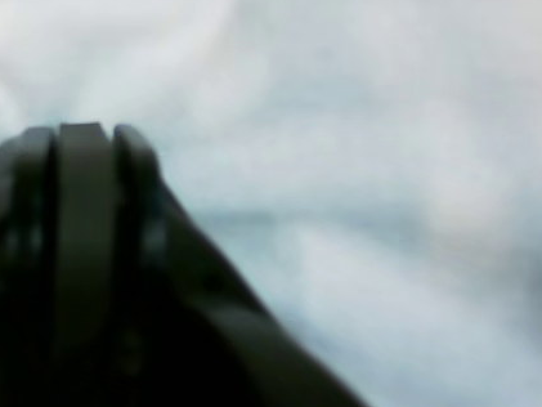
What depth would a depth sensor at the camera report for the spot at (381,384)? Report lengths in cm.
The depth is 14.6 centimeters.
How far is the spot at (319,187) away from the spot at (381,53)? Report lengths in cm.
They're about 3.1 centimeters apart.
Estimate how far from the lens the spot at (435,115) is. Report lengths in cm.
Somewhere near 15.7 centimeters.
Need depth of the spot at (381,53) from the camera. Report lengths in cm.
15.3 centimeters from the camera.
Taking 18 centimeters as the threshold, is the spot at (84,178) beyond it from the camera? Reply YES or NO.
NO
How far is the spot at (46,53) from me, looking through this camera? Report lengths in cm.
The depth is 12.0 centimeters.
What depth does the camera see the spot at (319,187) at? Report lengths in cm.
Roughly 14.3 centimeters from the viewpoint.
